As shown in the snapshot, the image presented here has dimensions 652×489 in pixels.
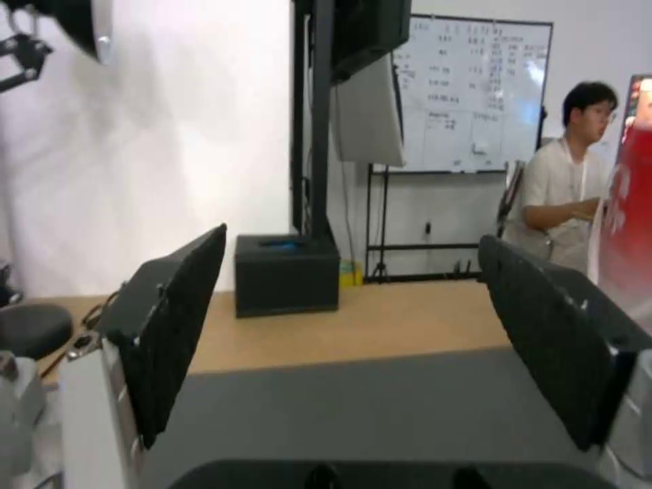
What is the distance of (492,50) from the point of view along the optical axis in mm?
2745

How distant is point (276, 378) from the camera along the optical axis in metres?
0.474

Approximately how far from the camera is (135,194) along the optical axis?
673 mm

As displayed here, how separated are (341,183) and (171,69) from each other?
7.624 feet

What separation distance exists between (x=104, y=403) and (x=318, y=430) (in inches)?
14.23

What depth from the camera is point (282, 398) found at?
1.439 feet

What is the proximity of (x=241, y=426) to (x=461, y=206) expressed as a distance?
10.287ft

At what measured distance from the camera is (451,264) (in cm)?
321.6

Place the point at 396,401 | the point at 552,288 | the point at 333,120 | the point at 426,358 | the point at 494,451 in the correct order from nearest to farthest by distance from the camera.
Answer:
the point at 552,288 → the point at 494,451 → the point at 396,401 → the point at 426,358 → the point at 333,120

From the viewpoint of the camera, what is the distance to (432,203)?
3109mm

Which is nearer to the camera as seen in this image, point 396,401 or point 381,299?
point 396,401

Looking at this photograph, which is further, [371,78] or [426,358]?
[371,78]

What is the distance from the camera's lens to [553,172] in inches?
75.18

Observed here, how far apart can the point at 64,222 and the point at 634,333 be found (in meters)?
0.843

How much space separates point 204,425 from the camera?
0.392 metres

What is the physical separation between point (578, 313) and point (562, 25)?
3866mm

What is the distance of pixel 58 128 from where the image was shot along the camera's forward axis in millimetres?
630

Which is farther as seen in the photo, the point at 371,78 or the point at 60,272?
the point at 371,78

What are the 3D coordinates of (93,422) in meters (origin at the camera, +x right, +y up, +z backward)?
(-0.044, -0.025, -0.062)

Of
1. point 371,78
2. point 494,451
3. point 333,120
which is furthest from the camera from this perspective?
point 333,120

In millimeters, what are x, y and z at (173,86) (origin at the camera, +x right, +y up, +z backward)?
(-300, 237, -647)

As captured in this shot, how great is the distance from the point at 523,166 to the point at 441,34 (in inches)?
42.82

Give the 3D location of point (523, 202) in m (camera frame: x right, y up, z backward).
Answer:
(1.223, 0.204, -2.019)
